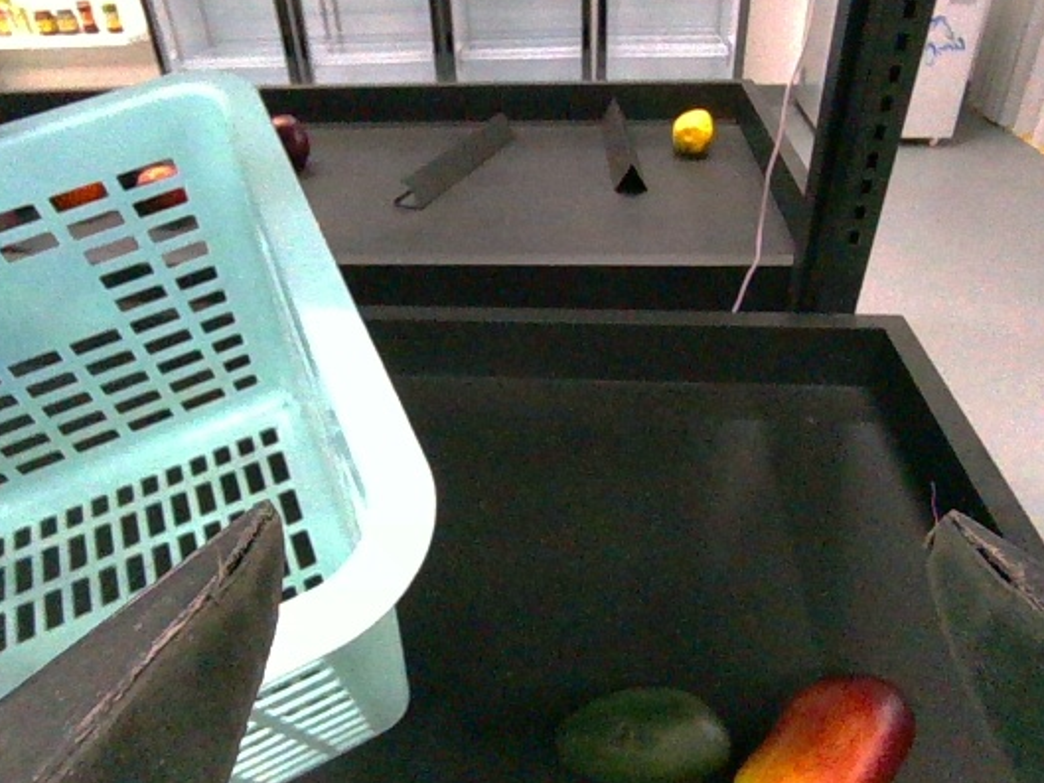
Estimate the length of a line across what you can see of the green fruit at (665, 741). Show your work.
True span ≈ 10.3 cm
Edge pixels: (557, 741), (729, 741)
Apparent span = 729 − 557 = 172 px
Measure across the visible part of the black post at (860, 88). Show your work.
True span ≈ 7.4 cm
Edge pixels: (827, 79), (909, 101)
Apparent span = √((909 − 827)² + (101 − 79)²) = 85 px
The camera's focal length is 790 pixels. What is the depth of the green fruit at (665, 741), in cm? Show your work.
Depth = focal length × true span ÷ apparent span = 790 × 10.3 ÷ 172 = 47.3 cm
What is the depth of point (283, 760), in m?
0.273
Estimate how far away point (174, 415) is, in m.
0.442
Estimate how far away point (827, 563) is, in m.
0.620
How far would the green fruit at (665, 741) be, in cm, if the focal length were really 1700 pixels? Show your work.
Depth = focal length × true span ÷ apparent span = 1700 × 10.3 ÷ 172 = 101.8 cm
